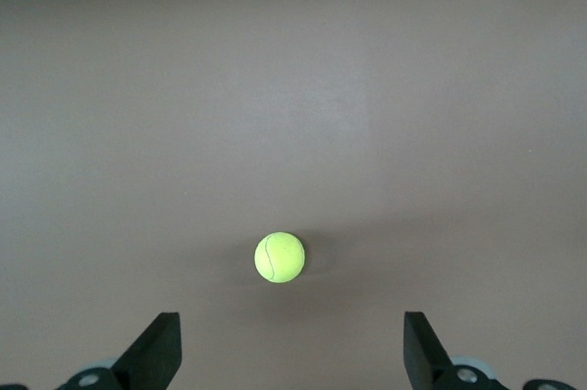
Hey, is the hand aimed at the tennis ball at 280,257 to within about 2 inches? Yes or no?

no

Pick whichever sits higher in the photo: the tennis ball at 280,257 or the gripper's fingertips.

the tennis ball at 280,257

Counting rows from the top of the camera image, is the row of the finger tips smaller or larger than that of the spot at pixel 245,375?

smaller

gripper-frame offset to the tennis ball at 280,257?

1.5 inches to the left, 2.7 inches down and 12.4 inches forward

